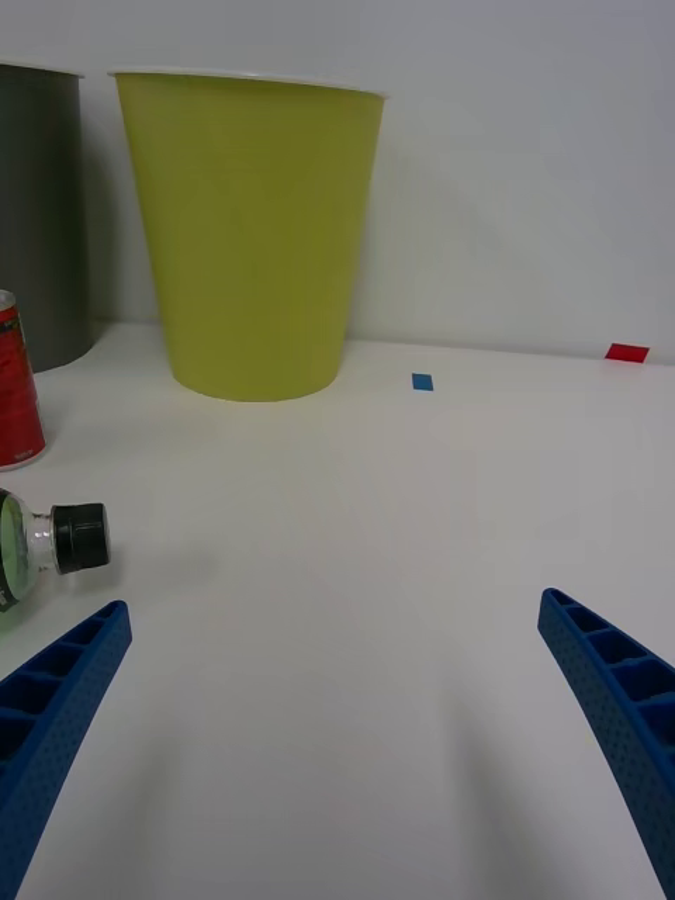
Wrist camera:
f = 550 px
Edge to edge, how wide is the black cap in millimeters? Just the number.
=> 23
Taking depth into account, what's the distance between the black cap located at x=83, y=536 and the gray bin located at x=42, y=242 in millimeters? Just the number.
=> 304
